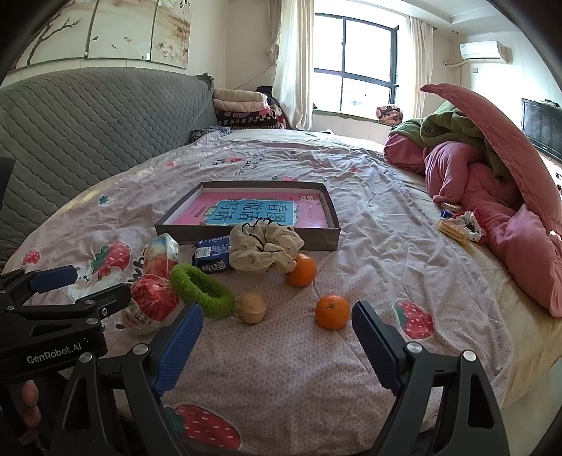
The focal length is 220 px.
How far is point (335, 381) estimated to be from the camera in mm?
160

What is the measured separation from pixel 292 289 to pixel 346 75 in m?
3.799

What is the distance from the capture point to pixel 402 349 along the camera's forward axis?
0.220 feet

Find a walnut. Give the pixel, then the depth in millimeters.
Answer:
[251,308], 209 millimeters

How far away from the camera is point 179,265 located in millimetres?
210

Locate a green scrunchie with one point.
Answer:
(202, 290)

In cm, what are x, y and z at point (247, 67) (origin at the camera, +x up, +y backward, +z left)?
(238.6, -214.0, 42.5)

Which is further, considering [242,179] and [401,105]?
[401,105]

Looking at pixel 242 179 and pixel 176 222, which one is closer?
pixel 176 222

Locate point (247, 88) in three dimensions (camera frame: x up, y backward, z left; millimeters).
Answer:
(2096, -2306, 423)

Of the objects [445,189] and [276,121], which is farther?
[276,121]

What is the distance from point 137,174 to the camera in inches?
24.16

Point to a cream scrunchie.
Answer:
(265, 247)

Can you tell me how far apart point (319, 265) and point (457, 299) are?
21.8 centimetres

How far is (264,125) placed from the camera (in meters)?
1.851

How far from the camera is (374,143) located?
1466 mm

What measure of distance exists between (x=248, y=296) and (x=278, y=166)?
58.0 cm

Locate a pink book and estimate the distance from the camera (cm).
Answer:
[252, 211], 42.3 cm

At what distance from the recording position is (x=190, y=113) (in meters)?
1.274

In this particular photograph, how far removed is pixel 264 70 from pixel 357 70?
161.3cm

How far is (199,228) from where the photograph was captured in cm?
31.7
